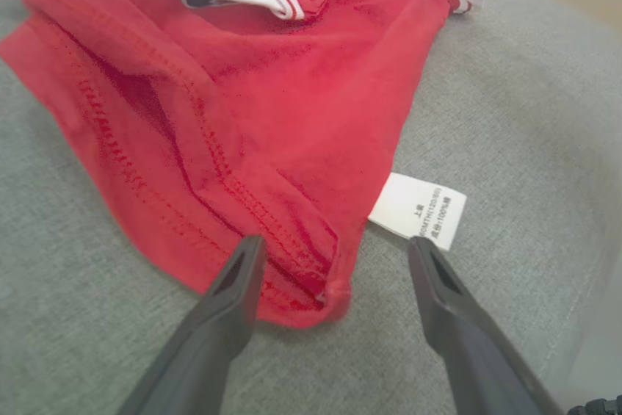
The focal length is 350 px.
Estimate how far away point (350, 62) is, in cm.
18.2
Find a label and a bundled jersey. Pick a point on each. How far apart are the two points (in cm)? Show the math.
Label: at (419, 207), depth ≈ 13.1 cm
Bundled jersey: at (155, 75), depth ≈ 11.4 cm
Offset in the image plane ≈ 10.1 cm
Depth offset = 13.1 − 11.4 = 1.7 cm
Straight-line distance = √(offset in the image plane² + depth offset²) = √(10.1² + 1.7²) = 10.2 cm
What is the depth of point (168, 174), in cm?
12.1
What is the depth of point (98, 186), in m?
0.108
